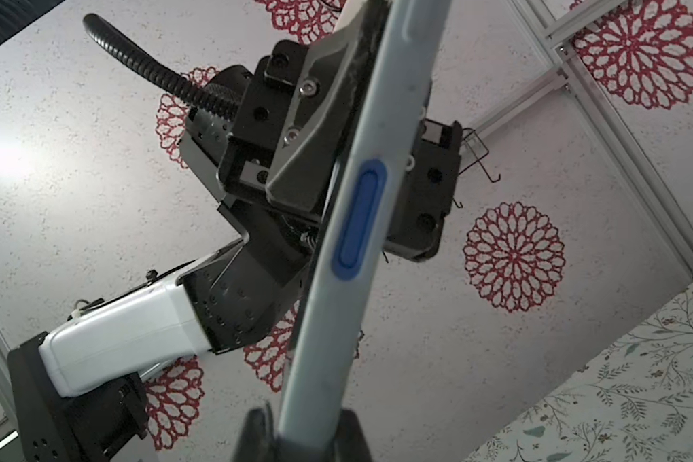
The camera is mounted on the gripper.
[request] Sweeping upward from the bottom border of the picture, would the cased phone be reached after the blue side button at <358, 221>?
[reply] Yes.
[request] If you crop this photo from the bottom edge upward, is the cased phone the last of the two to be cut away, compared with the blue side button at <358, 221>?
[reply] Yes.
